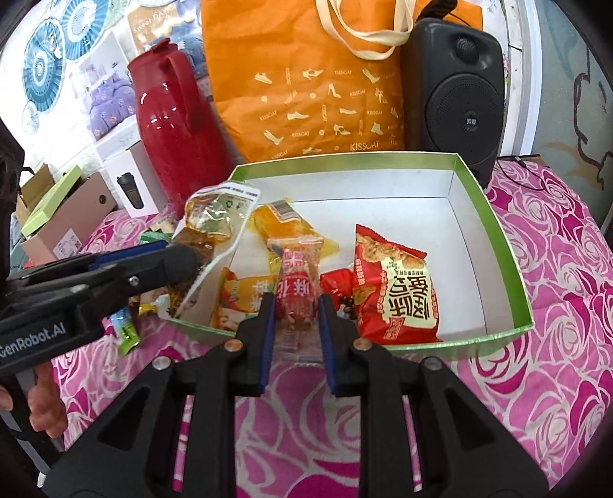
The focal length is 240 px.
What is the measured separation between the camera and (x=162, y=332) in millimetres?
215

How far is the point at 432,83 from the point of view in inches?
6.98

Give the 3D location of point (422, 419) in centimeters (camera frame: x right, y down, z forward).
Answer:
(3.9, 5.5, 5.0)

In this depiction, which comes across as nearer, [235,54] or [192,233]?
[192,233]

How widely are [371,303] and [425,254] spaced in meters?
0.081

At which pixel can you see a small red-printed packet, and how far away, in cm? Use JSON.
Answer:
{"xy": [297, 285], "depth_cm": 11.3}

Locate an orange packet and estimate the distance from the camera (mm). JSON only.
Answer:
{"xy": [238, 297], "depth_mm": 205}

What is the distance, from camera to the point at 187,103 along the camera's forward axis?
0.242m

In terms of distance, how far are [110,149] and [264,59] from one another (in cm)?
43.1

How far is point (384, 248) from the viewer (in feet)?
0.576

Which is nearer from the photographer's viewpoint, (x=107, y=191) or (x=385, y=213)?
(x=385, y=213)

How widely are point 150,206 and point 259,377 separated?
44.5cm

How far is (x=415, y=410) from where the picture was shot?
5.6cm

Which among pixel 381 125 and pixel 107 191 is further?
pixel 107 191

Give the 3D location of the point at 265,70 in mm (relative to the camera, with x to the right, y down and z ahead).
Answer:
(-38, -215, 240)

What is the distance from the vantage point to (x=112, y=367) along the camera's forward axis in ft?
0.608

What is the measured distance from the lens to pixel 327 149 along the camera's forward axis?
31.3 centimetres

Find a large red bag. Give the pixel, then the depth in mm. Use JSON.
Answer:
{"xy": [399, 295], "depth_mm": 158}

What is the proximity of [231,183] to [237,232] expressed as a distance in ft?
0.122

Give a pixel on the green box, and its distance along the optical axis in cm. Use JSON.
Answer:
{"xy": [494, 226], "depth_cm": 14.8}

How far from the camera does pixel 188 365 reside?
6.9 centimetres
